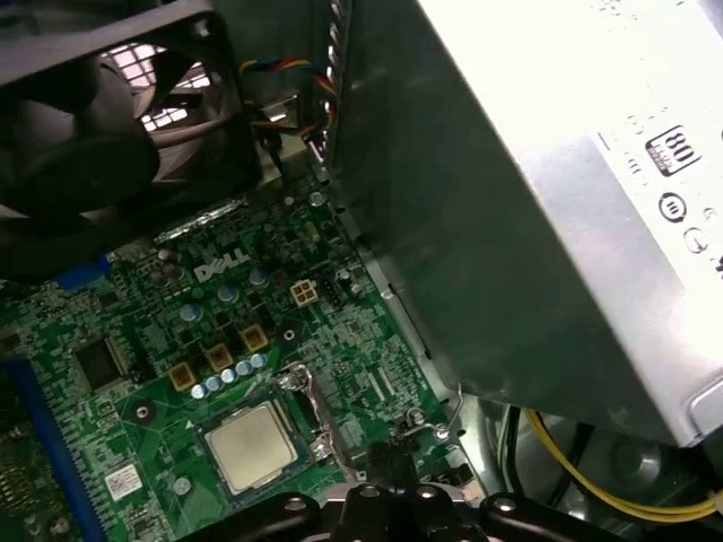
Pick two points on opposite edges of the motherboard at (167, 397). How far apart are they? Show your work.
True span ~ 16.3 cm
Endpoints: (50, 449), (384, 302)
Apparent span = sqrt((384 - 50)**2 + (449 - 302)**2) = 365 px
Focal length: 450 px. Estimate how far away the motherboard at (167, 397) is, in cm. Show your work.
Distance = focal length * true span / apparent span = 450 * 16.3 / 365 = 20.1 cm
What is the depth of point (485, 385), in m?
0.174
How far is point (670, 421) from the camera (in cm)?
8.6
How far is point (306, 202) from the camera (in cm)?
23.2
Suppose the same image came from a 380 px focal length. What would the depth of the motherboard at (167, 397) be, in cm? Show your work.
Distance = focal length * true span / apparent span = 380 * 16.3 / 365 = 17.0 cm
